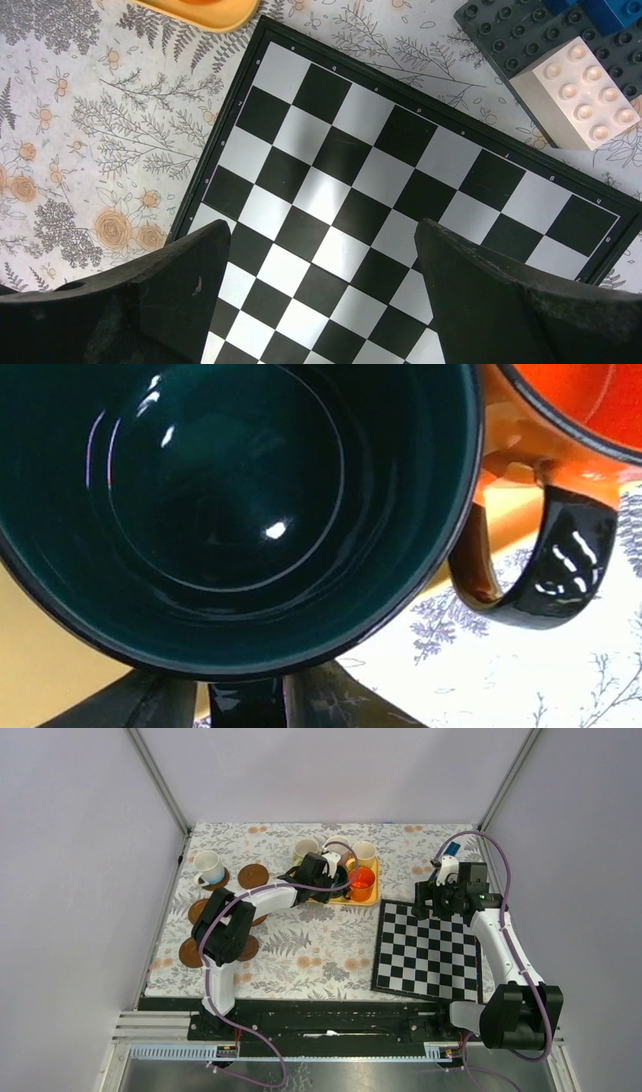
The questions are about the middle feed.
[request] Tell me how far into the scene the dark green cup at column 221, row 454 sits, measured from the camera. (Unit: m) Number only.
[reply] 0.125
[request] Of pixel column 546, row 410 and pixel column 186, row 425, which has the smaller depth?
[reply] pixel column 546, row 410
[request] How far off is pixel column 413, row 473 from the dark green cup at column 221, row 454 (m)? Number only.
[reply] 0.042
